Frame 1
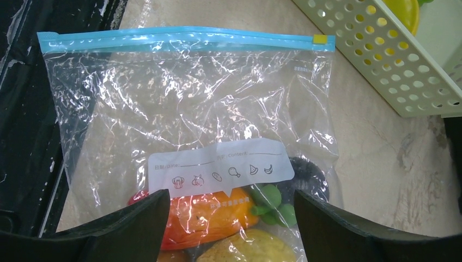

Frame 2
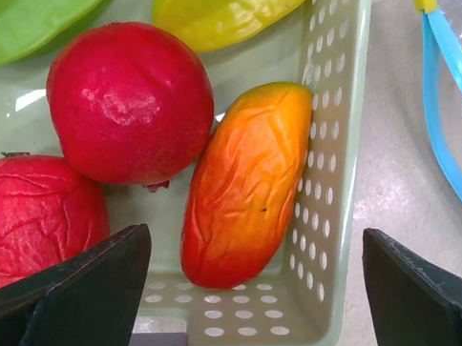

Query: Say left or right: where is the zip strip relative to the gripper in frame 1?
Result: Left.
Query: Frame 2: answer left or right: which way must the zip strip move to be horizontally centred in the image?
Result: Left.
